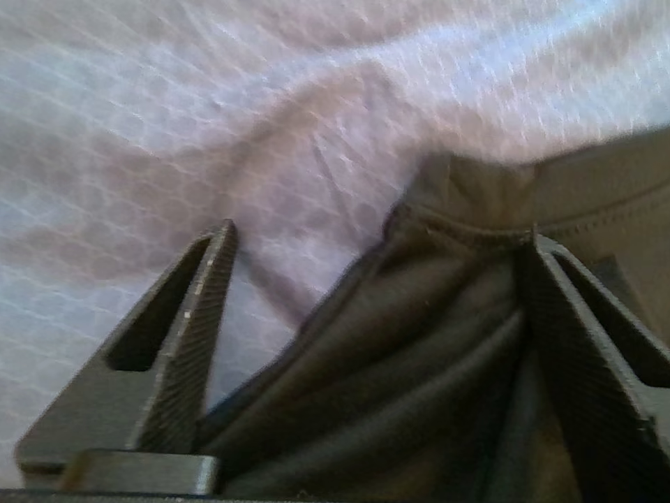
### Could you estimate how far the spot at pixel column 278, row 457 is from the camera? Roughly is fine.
0.09 m

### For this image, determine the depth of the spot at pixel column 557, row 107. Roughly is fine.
0.14 m

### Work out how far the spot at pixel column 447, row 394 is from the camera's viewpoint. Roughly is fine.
0.09 m

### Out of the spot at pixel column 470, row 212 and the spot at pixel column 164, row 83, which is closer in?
the spot at pixel column 470, row 212

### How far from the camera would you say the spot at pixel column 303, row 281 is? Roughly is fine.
0.12 m

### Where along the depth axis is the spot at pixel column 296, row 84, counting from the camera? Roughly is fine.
0.13 m

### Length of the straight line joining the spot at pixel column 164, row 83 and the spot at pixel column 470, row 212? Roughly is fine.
0.08 m

